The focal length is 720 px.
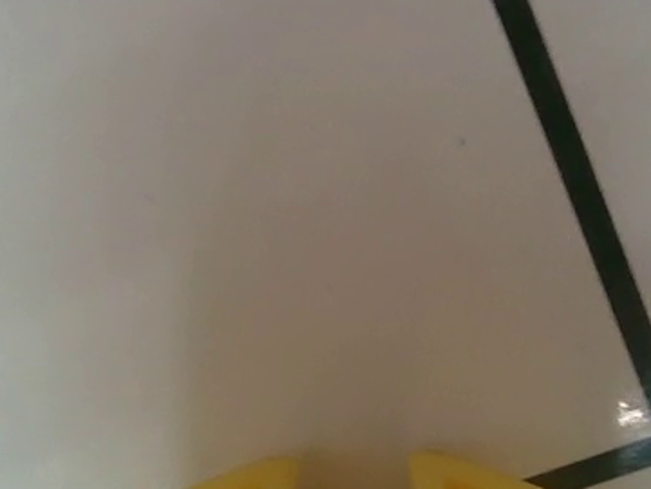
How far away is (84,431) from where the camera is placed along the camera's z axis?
0.099 meters

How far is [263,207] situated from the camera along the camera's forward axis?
8.9 cm

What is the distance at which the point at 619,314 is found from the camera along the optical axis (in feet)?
0.285

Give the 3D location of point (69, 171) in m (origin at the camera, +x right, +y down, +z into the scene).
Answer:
(-0.032, -0.009, 0.091)

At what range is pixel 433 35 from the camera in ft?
0.270

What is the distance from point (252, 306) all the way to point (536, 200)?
0.038 meters

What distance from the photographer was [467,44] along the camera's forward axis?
8.2cm

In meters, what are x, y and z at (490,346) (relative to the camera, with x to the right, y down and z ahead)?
(0.021, 0.013, 0.090)

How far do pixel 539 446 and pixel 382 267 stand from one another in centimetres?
3.1

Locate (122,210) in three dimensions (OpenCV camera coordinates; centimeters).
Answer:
(-2.6, -0.4, 9.1)

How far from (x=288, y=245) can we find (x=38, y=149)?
0.112 feet

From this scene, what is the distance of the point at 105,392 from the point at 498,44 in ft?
0.221

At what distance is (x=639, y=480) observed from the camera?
91 millimetres

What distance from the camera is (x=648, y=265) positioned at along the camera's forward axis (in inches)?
3.35

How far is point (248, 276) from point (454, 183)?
0.093ft

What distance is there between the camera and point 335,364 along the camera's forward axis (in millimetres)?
92

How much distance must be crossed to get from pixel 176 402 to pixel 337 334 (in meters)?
0.024

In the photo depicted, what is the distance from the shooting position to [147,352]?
9.5 cm
